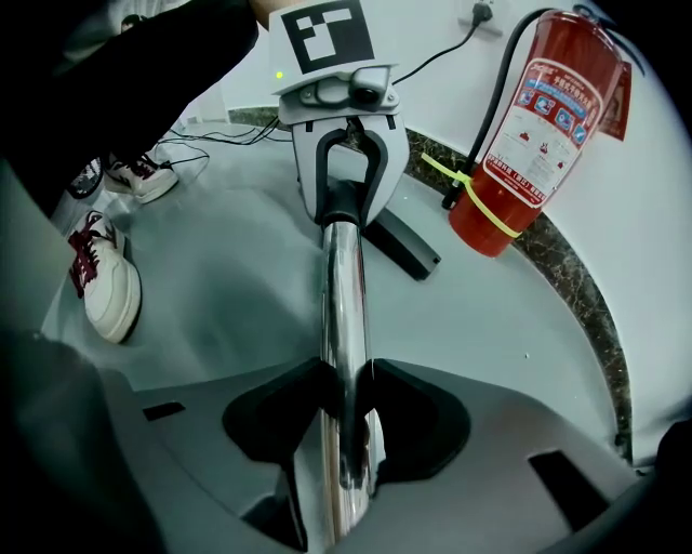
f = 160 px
### Does this frame include the tube? Write 1 for yes and 0 for no.
1

